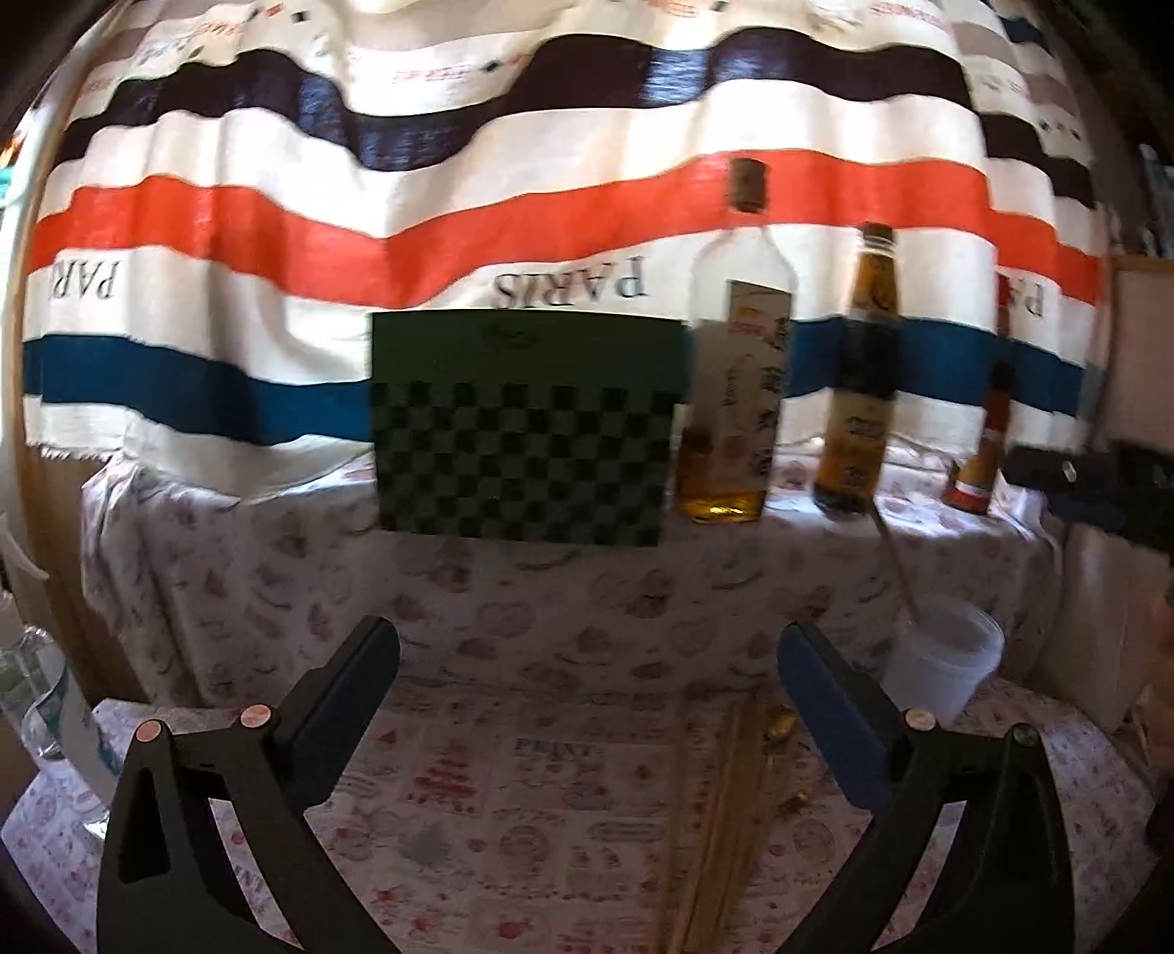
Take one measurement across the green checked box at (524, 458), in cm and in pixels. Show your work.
Actual span ~ 13.3 cm
Edges: (521, 542), (531, 309)
Span in pixels = sqrt((531 - 521)**2 + (542 - 309)**2) = 233 px
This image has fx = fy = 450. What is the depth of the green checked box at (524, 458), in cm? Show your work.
Distance = focal length * actual span / span in pixels = 450 * 13.3 / 233 = 25.7 cm
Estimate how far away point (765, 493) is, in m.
0.309
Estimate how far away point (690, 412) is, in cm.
29.3
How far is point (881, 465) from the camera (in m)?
0.318
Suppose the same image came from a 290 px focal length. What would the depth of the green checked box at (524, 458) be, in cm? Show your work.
Distance = focal length * actual span / span in pixels = 290 * 13.3 / 233 = 16.6 cm
